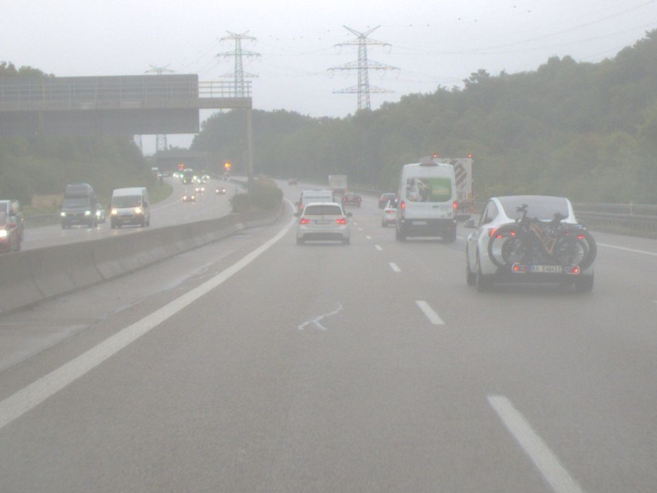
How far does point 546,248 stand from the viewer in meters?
33.4

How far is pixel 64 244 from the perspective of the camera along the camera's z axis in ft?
114

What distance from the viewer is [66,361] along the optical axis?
66.6 feet

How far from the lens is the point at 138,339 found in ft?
77.6

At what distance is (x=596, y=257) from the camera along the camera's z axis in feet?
111

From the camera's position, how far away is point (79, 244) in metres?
36.0

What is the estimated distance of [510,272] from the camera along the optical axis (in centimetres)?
3402

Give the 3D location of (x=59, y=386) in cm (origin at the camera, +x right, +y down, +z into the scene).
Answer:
(-220, 113, 1776)

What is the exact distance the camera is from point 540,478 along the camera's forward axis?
11.8m

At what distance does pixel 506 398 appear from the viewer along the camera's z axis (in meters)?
16.6
